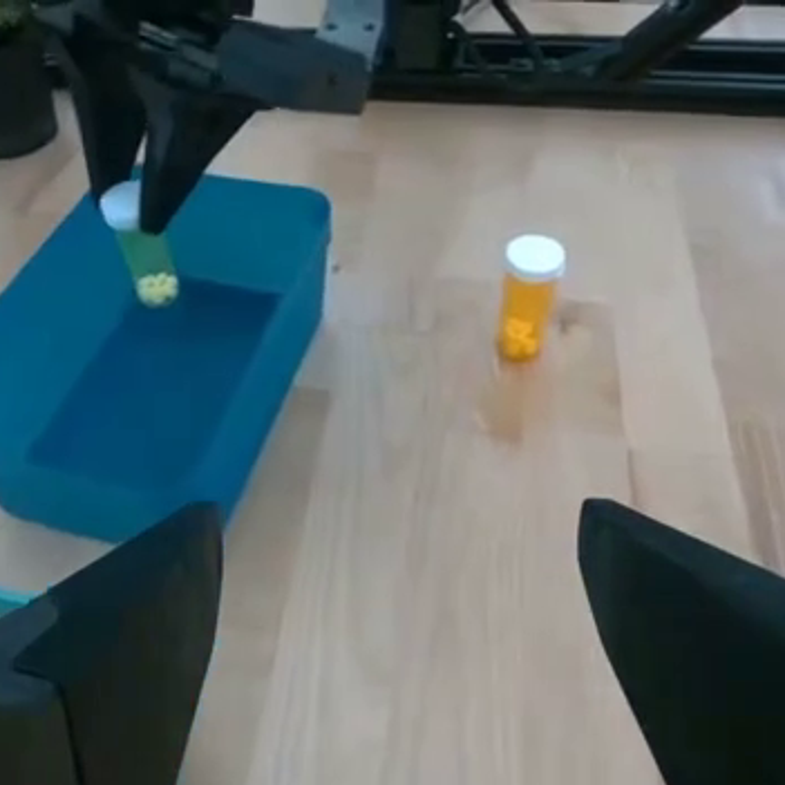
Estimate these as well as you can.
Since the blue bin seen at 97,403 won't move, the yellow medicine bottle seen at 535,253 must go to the left in the image to meet it.
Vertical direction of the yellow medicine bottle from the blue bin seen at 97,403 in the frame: up
